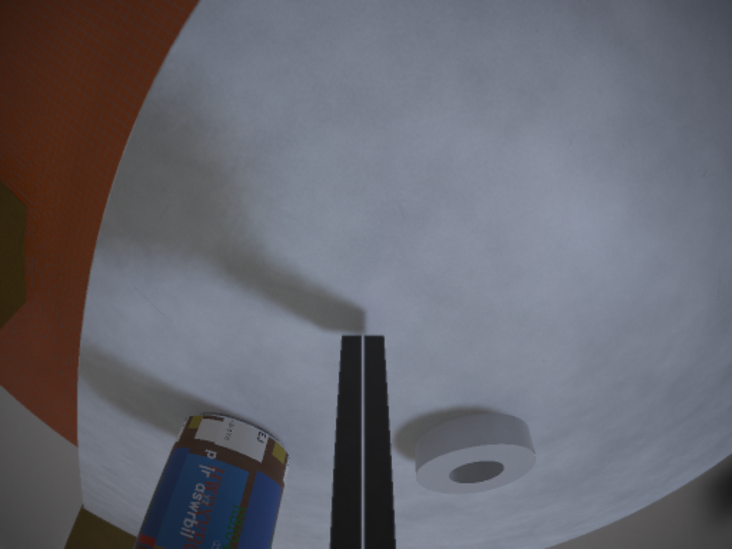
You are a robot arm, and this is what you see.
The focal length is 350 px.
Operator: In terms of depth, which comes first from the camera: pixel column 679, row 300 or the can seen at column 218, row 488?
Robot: Pixel column 679, row 300.
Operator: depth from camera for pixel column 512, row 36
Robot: ~74 mm.
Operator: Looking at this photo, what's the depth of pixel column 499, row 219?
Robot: ~106 mm.
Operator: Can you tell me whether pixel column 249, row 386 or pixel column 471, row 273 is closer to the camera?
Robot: Pixel column 471, row 273.
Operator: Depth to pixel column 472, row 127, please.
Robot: ~91 mm.
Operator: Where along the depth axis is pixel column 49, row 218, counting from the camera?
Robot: ~1043 mm.
